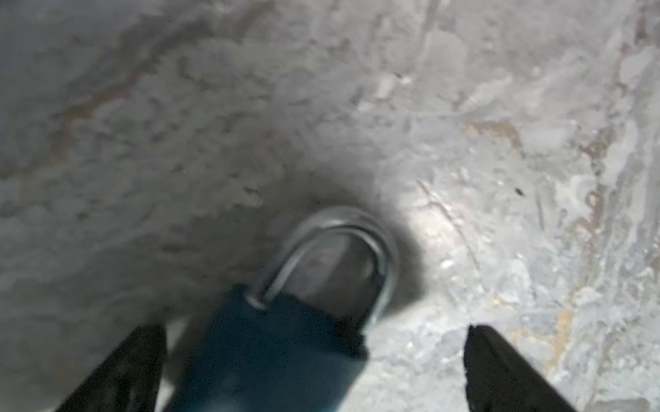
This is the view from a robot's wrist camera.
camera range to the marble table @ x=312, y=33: 8.4 cm
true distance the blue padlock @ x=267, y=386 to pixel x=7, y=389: 6.0 cm
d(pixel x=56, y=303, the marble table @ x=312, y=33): 8.0 cm
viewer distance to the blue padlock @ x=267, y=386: 9.4 cm
